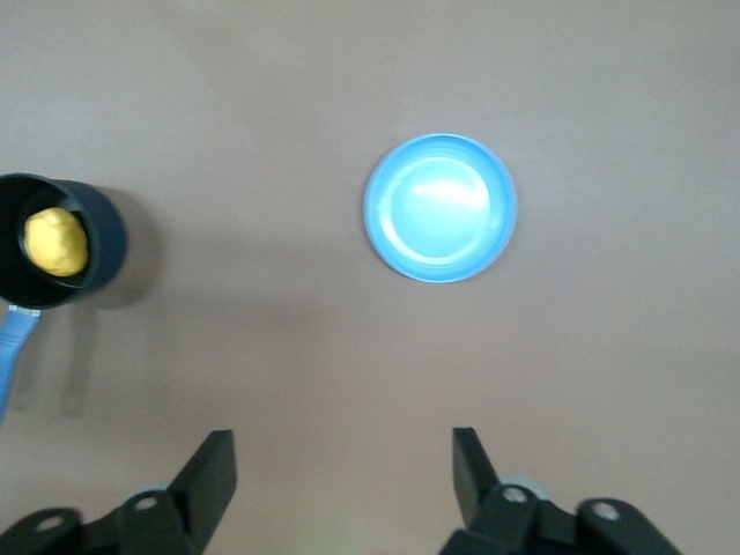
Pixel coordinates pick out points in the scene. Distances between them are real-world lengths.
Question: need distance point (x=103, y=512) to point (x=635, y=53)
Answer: Estimated: 1028 mm.

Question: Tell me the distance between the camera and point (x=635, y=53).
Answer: 583 mm.

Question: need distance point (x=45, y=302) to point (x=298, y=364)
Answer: Around 348 mm, point to point.

